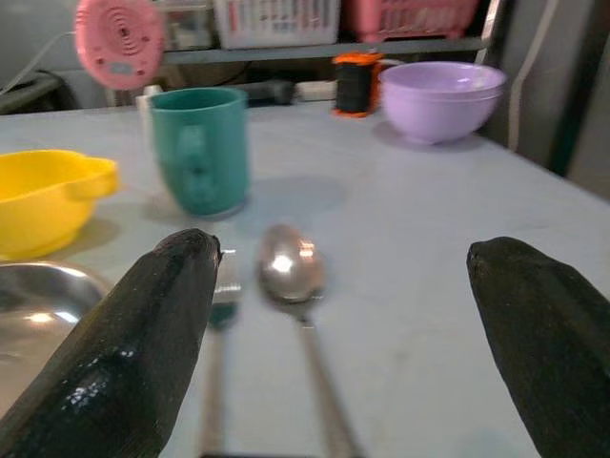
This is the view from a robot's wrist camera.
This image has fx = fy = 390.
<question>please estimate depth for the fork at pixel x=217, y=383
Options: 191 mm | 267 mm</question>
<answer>191 mm</answer>
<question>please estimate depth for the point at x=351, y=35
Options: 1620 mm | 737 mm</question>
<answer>737 mm</answer>
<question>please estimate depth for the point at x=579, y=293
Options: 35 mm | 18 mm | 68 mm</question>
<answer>68 mm</answer>
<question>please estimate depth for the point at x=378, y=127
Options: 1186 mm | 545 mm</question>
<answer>545 mm</answer>
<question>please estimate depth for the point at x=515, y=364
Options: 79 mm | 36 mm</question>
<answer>79 mm</answer>
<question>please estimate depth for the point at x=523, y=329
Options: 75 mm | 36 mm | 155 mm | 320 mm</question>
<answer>75 mm</answer>
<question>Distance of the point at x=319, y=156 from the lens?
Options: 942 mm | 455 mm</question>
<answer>455 mm</answer>
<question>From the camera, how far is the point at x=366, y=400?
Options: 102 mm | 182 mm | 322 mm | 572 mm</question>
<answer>182 mm</answer>
